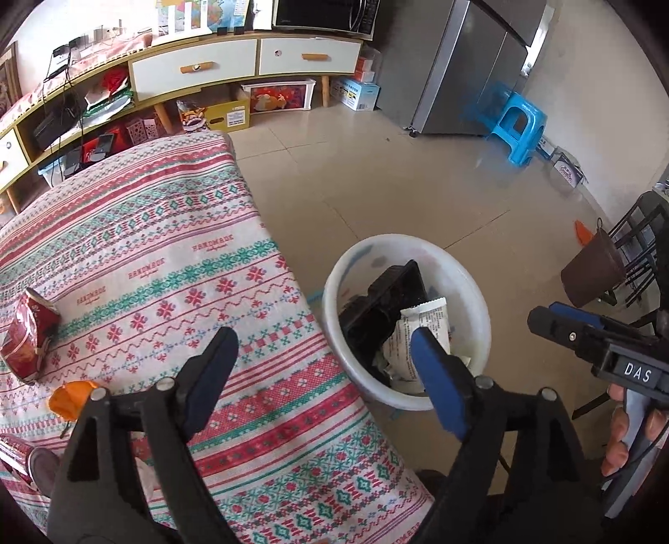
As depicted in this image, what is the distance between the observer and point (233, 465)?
0.410ft

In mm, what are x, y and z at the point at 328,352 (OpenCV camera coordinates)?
(3, 68, 189)

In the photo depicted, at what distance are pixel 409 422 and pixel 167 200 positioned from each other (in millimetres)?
563

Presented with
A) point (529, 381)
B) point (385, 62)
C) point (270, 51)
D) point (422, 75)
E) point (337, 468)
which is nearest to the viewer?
point (337, 468)

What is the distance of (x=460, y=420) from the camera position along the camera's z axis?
2.23 inches

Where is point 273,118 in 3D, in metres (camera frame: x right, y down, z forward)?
(-0.218, -0.632, 0.983)

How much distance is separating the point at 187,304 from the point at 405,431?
0.481 metres

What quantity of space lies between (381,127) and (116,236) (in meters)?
1.191

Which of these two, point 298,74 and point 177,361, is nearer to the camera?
point 177,361

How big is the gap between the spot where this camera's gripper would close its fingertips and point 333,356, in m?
0.069

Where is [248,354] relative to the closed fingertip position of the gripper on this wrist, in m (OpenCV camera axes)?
(-0.055, 0.032, 0.045)

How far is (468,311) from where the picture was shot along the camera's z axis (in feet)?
0.867

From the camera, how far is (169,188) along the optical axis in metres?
0.248

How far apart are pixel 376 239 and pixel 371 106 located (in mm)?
1226

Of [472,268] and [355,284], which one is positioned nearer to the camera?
[355,284]

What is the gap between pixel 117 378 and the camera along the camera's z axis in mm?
138

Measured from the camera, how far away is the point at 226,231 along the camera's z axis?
23.7cm

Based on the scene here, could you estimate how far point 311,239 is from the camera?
0.645 m

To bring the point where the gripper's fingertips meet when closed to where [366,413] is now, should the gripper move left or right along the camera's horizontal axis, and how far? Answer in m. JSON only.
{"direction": "right", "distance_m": 0.033}

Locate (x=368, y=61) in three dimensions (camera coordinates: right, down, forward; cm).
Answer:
(22.1, -100.0, 97.6)

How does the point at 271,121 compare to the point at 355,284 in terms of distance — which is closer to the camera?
the point at 355,284

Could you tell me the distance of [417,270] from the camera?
0.257 meters

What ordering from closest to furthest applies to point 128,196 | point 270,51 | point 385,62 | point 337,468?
point 337,468, point 128,196, point 270,51, point 385,62

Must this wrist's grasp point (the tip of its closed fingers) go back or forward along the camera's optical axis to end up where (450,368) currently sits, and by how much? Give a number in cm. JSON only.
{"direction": "back", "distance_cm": 5.5}

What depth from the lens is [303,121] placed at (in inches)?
39.17

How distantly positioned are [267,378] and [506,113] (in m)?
2.031

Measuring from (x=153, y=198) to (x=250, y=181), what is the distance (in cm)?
52.6
